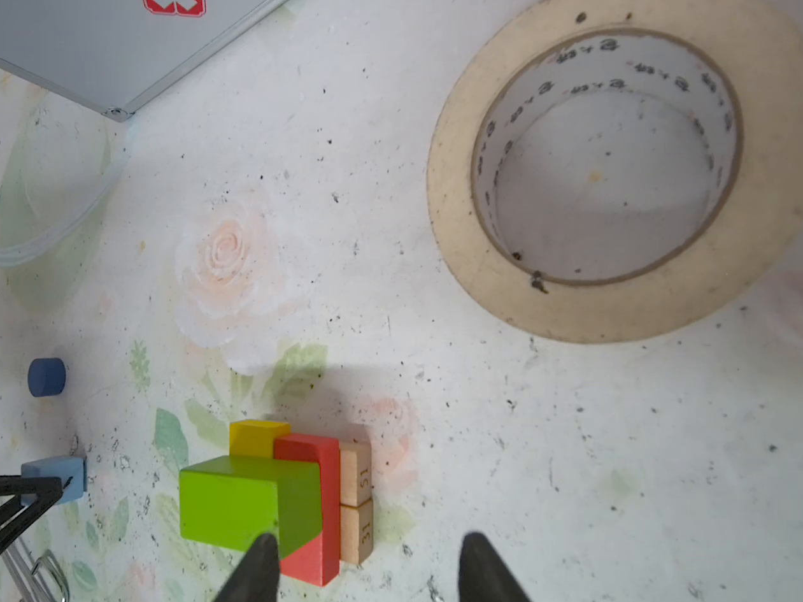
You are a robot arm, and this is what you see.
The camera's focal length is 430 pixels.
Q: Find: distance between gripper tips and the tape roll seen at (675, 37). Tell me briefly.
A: roughly 6.6 inches
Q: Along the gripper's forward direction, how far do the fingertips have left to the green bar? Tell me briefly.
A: Looks like 2.7 inches.
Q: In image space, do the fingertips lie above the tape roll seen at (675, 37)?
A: No.
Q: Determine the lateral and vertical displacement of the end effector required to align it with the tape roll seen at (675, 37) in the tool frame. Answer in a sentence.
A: It's 3.8 inches to the right and 3.9 inches up in the gripper's frame.
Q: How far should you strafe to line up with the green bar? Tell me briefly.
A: My estimate is 2.0 inches to the left.
